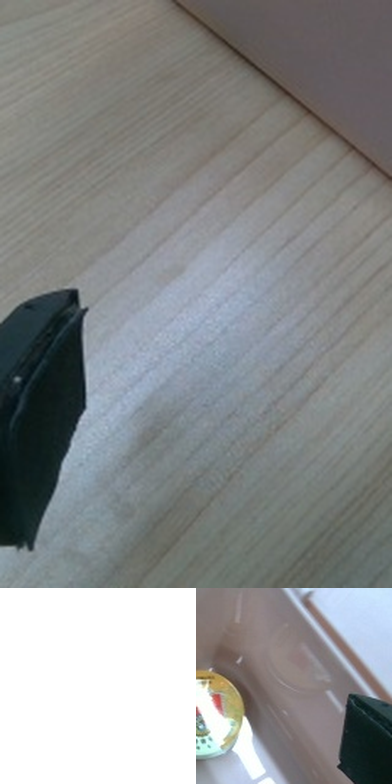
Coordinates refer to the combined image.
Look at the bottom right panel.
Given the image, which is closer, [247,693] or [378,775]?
[378,775]

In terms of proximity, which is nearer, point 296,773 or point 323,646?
point 323,646

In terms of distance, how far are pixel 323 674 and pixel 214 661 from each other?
0.107 meters

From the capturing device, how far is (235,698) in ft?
0.795

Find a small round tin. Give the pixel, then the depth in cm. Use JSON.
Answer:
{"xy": [199, 713], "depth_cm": 23.3}

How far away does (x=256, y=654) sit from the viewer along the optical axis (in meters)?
0.219

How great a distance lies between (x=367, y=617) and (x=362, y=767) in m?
0.147

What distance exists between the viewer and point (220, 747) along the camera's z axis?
232 millimetres

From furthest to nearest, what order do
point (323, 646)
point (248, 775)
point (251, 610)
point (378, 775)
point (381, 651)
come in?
point (248, 775)
point (381, 651)
point (251, 610)
point (323, 646)
point (378, 775)

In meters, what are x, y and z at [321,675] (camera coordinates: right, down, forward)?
(0.014, -0.005, 0.182)

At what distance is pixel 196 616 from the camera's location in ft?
0.626

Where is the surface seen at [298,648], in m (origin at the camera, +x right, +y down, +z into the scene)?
(0.002, -0.021, 0.184)

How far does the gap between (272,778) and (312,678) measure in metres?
0.106

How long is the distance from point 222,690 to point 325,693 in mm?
90

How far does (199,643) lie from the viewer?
0.220 metres

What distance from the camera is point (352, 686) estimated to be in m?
0.168

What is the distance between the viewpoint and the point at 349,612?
0.720ft

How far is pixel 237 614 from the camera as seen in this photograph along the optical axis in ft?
0.669
